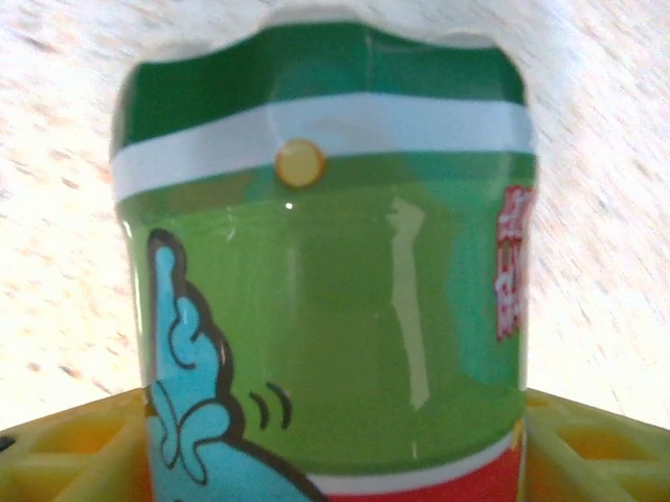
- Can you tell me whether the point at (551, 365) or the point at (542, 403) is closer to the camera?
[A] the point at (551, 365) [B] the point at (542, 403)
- [B] the point at (542, 403)
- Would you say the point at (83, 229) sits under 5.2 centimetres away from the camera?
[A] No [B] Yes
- [A] No
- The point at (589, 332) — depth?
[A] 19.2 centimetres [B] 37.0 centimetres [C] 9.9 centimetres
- [A] 19.2 centimetres
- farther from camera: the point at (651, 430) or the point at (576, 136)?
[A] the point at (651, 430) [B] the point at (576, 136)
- [B] the point at (576, 136)
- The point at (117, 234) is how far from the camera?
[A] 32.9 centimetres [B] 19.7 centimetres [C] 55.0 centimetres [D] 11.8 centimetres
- [D] 11.8 centimetres
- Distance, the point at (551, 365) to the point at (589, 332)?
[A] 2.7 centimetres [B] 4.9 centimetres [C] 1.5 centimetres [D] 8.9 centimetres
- [A] 2.7 centimetres
